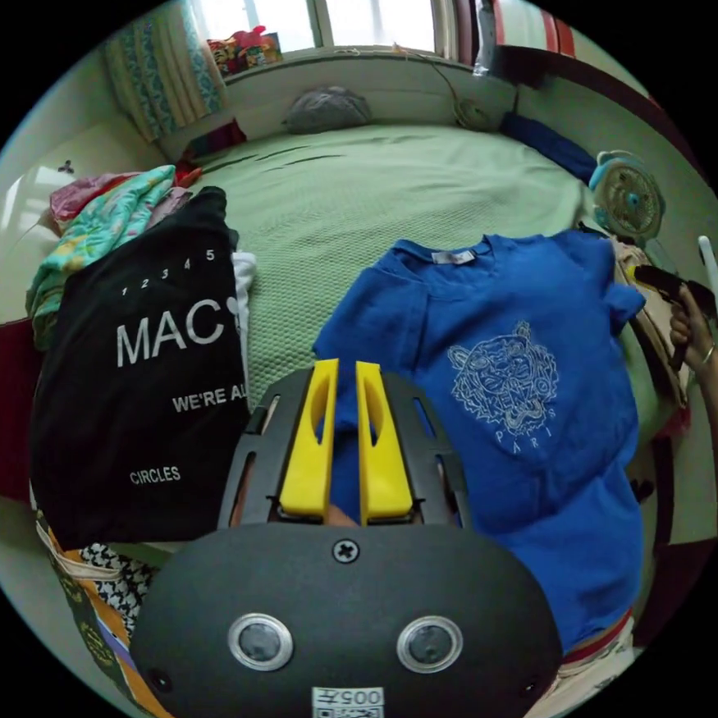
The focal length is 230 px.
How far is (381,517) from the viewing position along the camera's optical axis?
0.06m

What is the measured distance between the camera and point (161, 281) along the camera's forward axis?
184 mm

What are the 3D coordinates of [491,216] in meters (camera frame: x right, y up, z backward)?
(0.282, 0.307, -0.394)

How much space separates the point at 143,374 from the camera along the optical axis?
0.16 meters

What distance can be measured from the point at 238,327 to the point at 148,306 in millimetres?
104

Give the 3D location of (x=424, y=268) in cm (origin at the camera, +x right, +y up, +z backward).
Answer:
(9.4, 12.9, -31.1)

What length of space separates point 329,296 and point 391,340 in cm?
10.3

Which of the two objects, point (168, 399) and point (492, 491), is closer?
point (168, 399)

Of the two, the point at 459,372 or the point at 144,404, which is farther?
the point at 459,372

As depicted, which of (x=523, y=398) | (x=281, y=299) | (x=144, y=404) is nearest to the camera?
(x=144, y=404)

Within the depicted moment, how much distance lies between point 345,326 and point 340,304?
0.091 feet

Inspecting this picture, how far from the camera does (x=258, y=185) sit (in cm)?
51.0

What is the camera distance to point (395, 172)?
0.48m

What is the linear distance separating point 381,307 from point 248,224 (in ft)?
1.19

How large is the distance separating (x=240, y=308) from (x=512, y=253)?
42.4cm

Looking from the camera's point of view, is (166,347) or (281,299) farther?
(281,299)

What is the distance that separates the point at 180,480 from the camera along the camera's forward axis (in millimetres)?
156

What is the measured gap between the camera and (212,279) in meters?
0.20

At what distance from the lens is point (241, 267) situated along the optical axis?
0.919ft

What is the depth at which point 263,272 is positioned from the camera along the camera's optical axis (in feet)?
1.06

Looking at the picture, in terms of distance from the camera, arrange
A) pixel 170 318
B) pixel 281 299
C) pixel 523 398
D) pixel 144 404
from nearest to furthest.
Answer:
pixel 144 404, pixel 170 318, pixel 523 398, pixel 281 299

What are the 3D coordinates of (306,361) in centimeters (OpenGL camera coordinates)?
(-6.1, -0.2, -26.5)

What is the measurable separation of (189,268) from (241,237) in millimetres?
244
